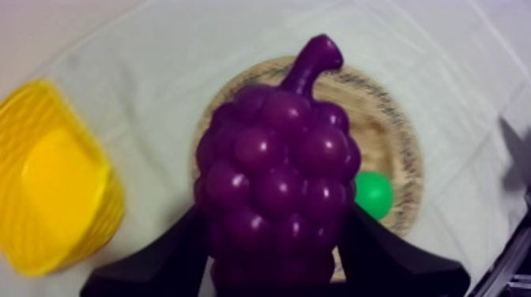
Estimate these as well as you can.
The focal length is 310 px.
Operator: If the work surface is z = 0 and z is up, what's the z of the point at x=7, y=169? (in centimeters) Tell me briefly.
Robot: It's 3.9 cm up.
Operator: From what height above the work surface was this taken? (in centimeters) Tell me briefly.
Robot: It's 39.9 cm up.
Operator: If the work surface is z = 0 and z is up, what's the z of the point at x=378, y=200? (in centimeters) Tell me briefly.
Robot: Its height is 6.1 cm.
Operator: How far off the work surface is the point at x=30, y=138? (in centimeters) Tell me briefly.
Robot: It's 2.6 cm up.
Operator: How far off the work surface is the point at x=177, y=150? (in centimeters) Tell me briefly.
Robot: It's 0.0 cm up.
